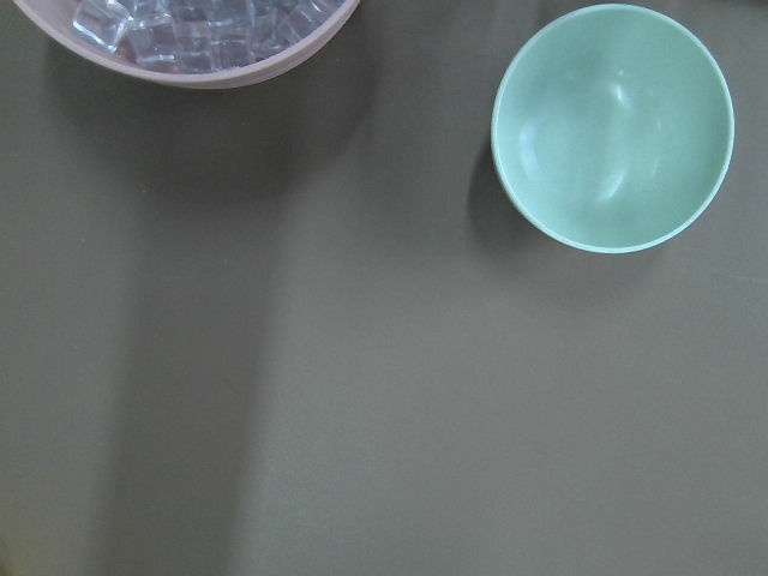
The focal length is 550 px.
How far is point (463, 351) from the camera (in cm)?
36.7
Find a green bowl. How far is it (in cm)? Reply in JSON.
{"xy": [612, 131], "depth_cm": 35.4}
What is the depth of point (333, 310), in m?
0.36
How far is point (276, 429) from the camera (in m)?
0.36
